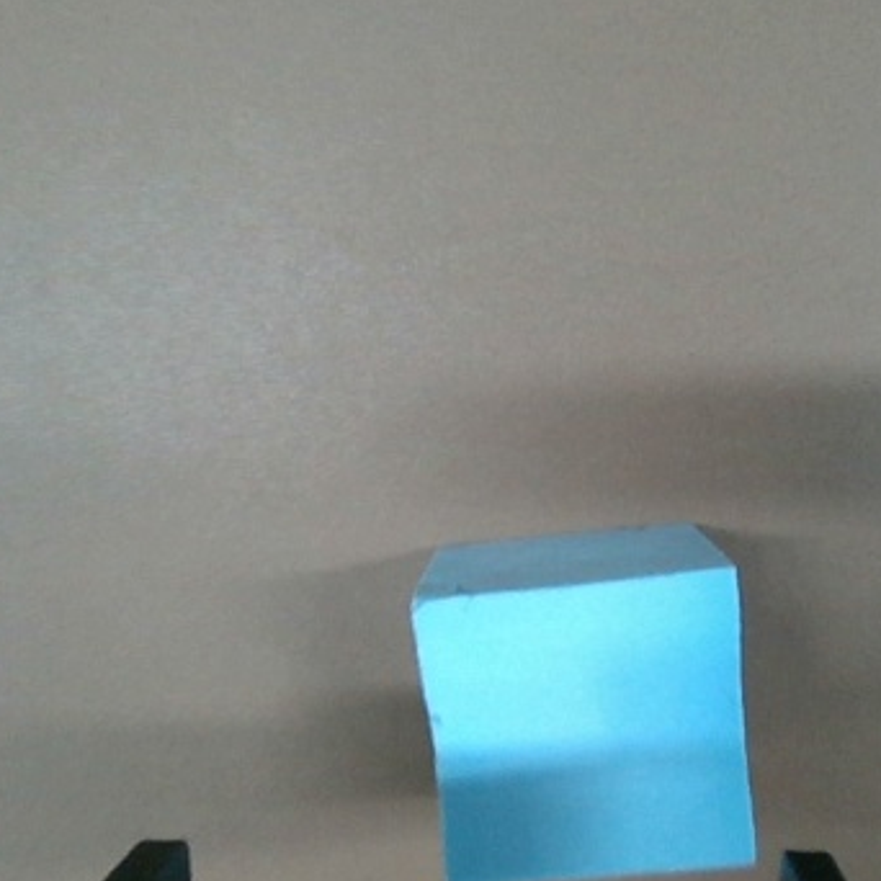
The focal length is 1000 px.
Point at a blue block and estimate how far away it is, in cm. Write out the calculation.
Pixel: (578, 655)
Opposite edges: (431, 718), (739, 693)
Apparent size = sqrt((739 - 431)^2 + (718 - 693)^2) = 309 px
Actual size ≈ 5.6 cm
Distance from the camera = focal length * actual size / apparent size = 1000 * 5.6 / 309 = 18.1 cm
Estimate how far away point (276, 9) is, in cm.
21.9
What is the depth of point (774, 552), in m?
0.237
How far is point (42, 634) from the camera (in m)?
0.236
